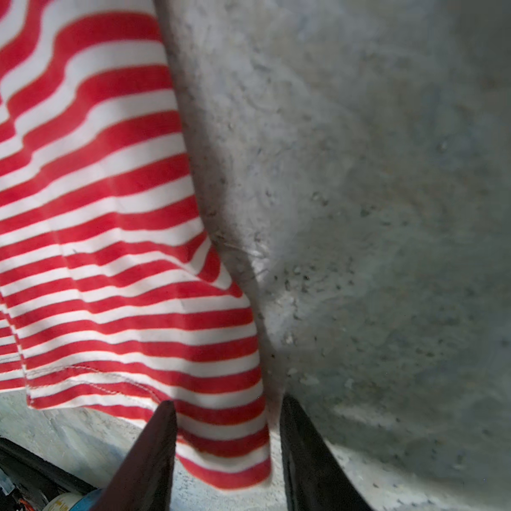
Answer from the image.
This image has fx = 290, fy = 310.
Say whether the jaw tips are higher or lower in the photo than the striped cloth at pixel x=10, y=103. The jaw tips are lower in the photo.
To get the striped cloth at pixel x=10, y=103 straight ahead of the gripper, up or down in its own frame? It's up.
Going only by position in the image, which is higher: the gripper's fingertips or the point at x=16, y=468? In the image, the gripper's fingertips appear higher than the point at x=16, y=468.
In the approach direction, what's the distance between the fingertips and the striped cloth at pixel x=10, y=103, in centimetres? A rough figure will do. That'd be 3 cm.
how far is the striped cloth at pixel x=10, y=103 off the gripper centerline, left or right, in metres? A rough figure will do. I'd say 0.06 m left.
